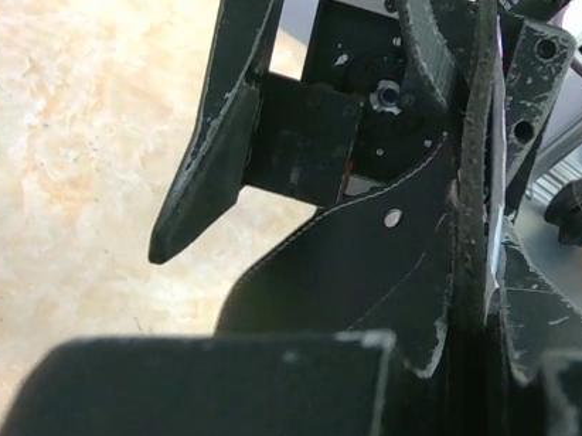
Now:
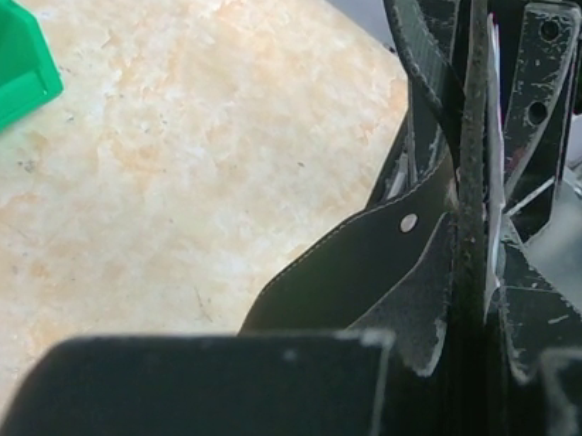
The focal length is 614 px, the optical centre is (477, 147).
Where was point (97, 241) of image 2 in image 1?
[26, 278]
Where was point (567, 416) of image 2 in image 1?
on the gripper
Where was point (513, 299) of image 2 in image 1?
on the gripper
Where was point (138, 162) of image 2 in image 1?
[67, 192]
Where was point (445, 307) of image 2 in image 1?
on the gripper
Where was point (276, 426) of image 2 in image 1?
on the gripper
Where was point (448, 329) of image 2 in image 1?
on the gripper
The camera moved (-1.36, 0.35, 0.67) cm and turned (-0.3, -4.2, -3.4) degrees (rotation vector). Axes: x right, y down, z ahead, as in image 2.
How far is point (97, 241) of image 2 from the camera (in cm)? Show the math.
In image 1: (26, 278)
Lens distortion: too large to triangulate
Depth: about 47.8 cm
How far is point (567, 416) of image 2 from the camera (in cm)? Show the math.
In image 1: it moves with the camera, so can't triangulate
Depth: about 3.3 cm
